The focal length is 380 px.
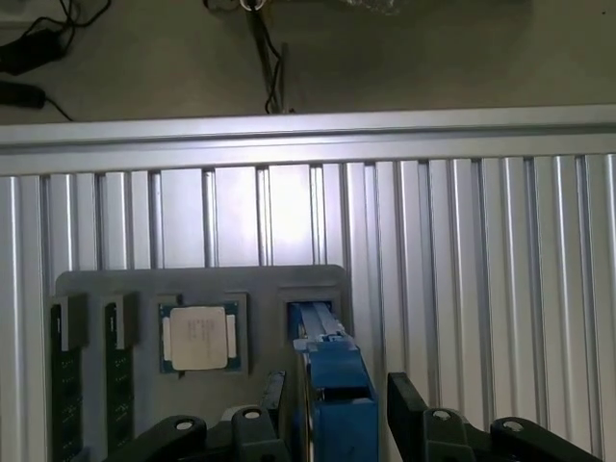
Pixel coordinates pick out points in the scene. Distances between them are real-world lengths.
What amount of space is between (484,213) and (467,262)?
3.9 cm

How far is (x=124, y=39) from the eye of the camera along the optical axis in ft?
3.698

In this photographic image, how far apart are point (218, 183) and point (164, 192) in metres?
0.040

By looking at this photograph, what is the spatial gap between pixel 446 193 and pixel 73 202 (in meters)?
0.274

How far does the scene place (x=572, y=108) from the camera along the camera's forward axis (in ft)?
0.929

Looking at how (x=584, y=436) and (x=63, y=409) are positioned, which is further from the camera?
(x=584, y=436)

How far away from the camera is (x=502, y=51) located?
1149mm

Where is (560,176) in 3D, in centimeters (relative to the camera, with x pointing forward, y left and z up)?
(28.3, -19.1, 4.5)

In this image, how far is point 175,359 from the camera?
0.251 meters

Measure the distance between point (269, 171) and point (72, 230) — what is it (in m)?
0.150

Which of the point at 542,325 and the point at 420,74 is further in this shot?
the point at 420,74

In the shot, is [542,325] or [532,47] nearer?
[542,325]

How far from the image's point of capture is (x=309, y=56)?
3.720 ft

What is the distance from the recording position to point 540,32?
3.787 ft

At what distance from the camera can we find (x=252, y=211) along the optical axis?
0.907 feet

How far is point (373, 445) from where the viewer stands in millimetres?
116

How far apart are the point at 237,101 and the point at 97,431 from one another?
102.8 cm

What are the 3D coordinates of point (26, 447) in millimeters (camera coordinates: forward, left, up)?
(267, 200, -151)

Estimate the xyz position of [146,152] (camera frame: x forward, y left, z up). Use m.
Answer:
(0.276, 0.118, 0.061)

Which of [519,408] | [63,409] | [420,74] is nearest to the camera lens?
[63,409]

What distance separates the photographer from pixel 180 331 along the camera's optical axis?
25.2 centimetres

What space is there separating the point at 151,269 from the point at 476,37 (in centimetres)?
125.6

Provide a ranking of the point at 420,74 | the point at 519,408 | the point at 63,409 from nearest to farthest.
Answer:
the point at 63,409 → the point at 519,408 → the point at 420,74
